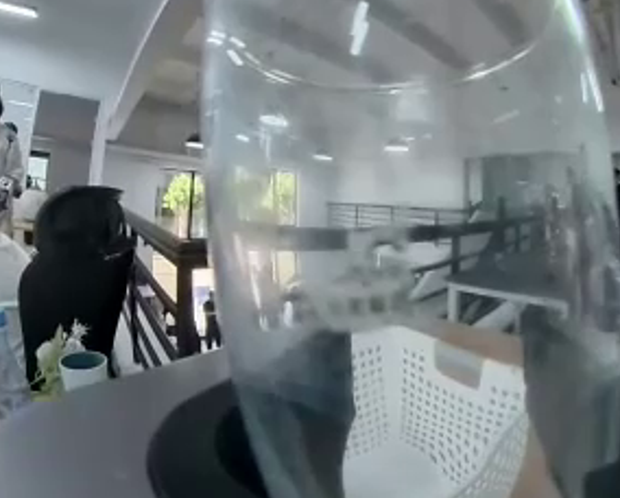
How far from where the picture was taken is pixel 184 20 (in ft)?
5.592

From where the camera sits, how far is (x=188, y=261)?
99.5 cm

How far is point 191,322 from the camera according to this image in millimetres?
1032

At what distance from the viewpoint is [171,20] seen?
1708 millimetres

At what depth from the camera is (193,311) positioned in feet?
3.426

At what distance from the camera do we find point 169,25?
1764 millimetres
